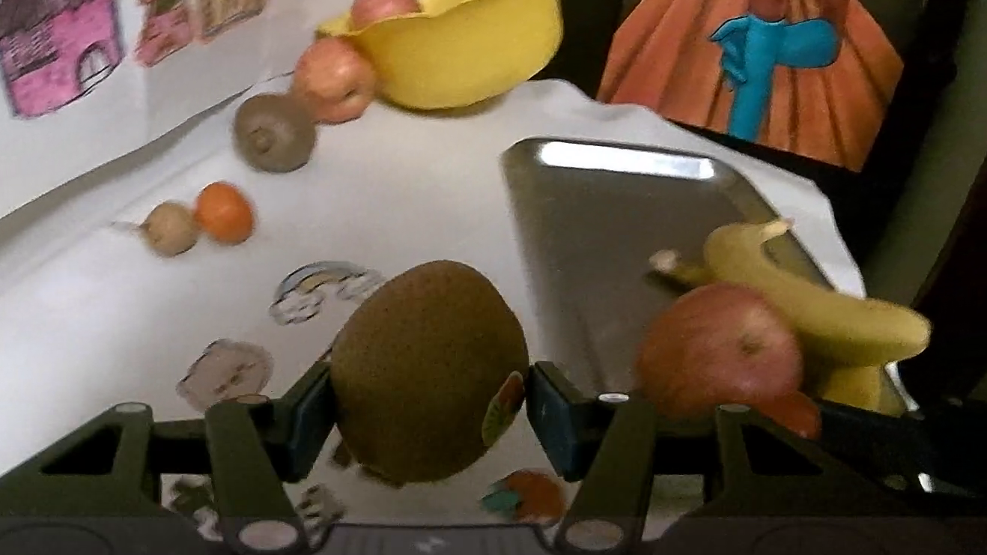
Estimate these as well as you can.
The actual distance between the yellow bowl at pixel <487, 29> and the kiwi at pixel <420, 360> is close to 31.1 centimetres.
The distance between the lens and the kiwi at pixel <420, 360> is 13.1 centimetres.
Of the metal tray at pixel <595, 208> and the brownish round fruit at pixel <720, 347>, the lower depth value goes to the brownish round fruit.
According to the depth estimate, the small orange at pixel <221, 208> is 26.8 centimetres from the camera.
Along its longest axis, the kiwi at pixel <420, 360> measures 6.1 centimetres.
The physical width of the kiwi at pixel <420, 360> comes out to 4.2 centimetres.
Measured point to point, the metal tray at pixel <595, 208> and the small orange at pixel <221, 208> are 24.2 centimetres apart.
